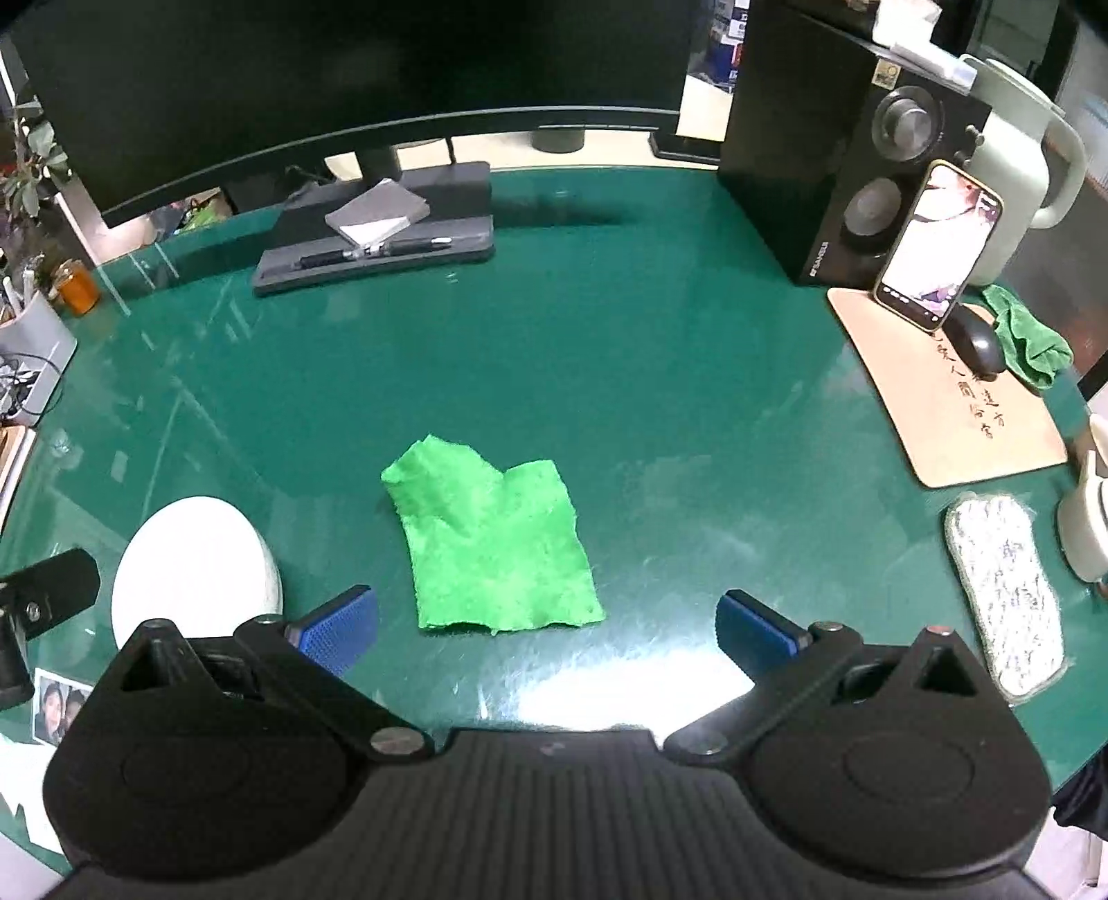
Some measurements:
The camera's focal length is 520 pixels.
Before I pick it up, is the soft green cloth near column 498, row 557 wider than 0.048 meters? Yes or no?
Yes.
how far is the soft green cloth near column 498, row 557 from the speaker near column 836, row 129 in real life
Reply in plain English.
Estimated: 0.38 meters.
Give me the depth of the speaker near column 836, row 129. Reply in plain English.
Looks like 0.27 meters.
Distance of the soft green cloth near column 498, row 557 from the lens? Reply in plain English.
It's about 0.27 meters away.
